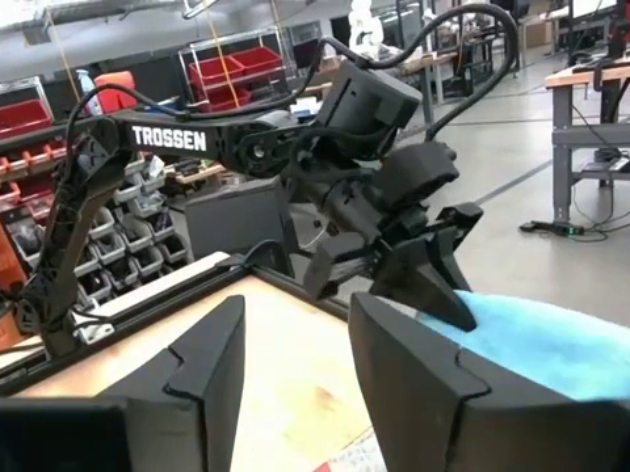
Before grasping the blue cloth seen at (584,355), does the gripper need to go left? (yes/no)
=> no
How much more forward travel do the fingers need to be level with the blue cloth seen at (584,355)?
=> roughly 0.124 m
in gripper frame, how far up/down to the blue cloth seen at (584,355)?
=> 0.104 m down
